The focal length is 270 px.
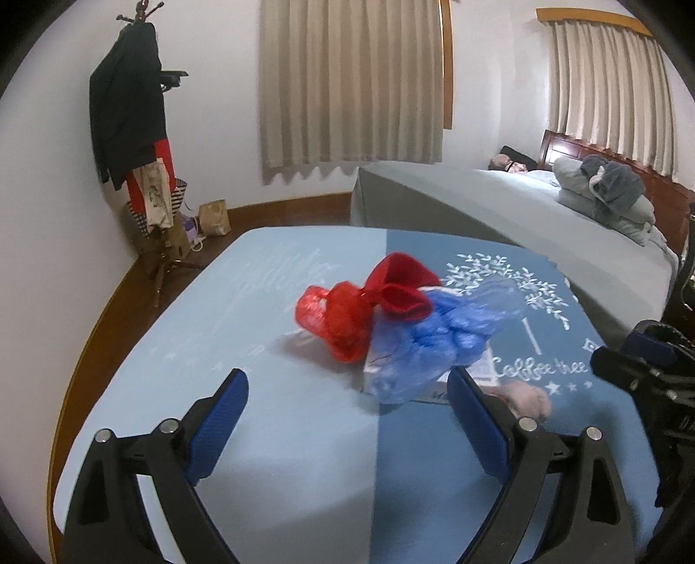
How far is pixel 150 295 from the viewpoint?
1.18m

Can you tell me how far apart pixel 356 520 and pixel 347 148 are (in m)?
2.16

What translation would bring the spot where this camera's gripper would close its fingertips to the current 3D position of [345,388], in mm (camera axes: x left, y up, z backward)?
(1, -40, -76)

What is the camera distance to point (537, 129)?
6.081 ft

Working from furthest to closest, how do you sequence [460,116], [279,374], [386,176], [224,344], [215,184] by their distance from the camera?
[460,116], [215,184], [386,176], [224,344], [279,374]

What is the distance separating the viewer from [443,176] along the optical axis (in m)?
1.23

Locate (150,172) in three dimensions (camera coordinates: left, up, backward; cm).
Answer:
(91.1, 57.3, -88.0)

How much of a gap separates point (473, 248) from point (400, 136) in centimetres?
190.3

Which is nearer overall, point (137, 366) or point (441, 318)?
point (441, 318)

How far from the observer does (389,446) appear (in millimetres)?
163

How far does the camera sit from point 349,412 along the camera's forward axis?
187mm

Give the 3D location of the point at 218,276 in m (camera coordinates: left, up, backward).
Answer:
(0.184, 0.028, -0.351)

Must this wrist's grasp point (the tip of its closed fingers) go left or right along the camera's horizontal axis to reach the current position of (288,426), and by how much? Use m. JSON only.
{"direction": "left", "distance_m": 0.043}

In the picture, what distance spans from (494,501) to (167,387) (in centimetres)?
28.0

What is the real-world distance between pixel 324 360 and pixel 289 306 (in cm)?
8.9

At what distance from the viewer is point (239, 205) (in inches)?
74.18

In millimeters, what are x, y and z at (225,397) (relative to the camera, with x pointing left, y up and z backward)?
(46, -38, -88)

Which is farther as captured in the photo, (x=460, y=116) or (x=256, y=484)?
(x=460, y=116)

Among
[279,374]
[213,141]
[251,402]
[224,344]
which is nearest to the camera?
[251,402]

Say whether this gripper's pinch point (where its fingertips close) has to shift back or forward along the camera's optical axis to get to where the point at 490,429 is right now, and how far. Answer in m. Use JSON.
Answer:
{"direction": "back", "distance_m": 0.062}

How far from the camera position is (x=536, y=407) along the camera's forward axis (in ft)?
0.47

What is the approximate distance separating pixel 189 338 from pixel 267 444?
0.15 m

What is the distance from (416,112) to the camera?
177.9 cm

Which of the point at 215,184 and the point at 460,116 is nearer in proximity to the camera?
the point at 215,184

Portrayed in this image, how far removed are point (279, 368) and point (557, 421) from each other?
0.830 feet

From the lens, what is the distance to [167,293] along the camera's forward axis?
1201 millimetres

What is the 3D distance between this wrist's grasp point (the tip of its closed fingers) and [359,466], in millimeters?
82
